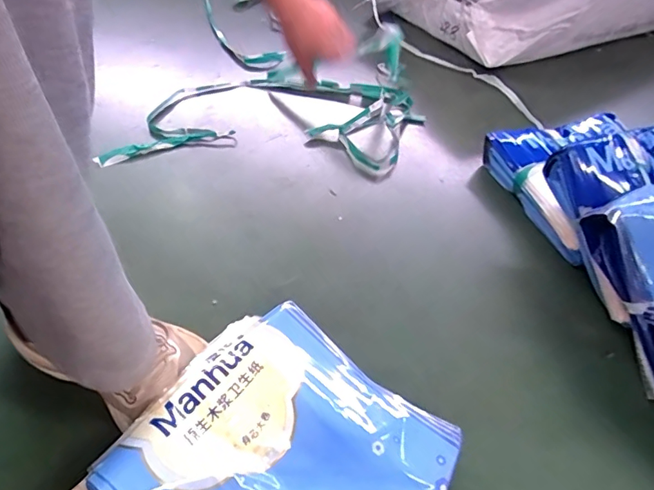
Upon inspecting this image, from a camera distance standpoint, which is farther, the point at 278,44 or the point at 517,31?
the point at 278,44

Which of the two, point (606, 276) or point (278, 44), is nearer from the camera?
point (606, 276)

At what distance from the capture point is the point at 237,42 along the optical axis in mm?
1040

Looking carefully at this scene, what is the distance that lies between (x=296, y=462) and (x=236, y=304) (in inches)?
8.24

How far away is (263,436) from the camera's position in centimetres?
39.0

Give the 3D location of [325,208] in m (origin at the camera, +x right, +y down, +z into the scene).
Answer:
(-0.005, -0.052, 0.656)

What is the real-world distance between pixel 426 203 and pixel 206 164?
1.104 ft

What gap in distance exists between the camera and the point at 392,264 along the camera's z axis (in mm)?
605

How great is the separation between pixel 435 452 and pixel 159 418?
9.05 inches

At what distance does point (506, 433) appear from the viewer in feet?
1.593

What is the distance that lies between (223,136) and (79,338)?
49.3cm

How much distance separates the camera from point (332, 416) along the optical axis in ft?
1.343

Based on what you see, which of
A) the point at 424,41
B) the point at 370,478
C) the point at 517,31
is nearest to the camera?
the point at 370,478

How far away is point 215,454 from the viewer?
370mm

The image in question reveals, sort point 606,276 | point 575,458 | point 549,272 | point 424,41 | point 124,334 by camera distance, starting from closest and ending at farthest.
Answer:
point 124,334, point 575,458, point 606,276, point 549,272, point 424,41

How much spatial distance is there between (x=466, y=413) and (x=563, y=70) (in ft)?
2.588

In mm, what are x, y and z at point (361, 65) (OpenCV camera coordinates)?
(63, -352, 897)

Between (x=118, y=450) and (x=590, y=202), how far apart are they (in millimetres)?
541

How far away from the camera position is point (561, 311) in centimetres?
58.3

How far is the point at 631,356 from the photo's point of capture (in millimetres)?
539

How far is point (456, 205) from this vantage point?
69.5cm

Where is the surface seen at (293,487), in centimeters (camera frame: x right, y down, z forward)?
(-2.8, 19.0, 38.0)

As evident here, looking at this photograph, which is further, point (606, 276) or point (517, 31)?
point (517, 31)
